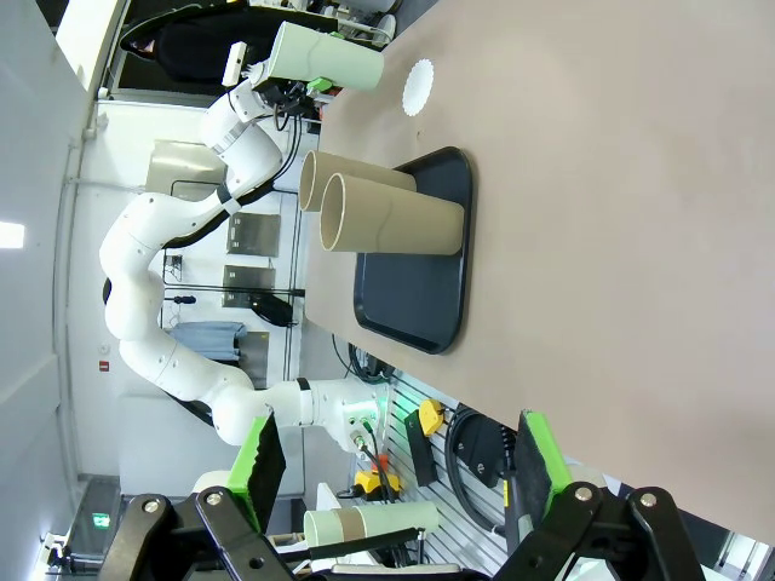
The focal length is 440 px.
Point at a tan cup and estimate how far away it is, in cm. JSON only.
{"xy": [367, 217], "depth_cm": 44.4}
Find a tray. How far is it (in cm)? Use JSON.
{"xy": [409, 295], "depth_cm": 63.3}
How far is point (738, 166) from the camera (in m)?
0.22
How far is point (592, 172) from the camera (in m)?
0.34
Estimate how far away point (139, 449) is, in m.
3.83
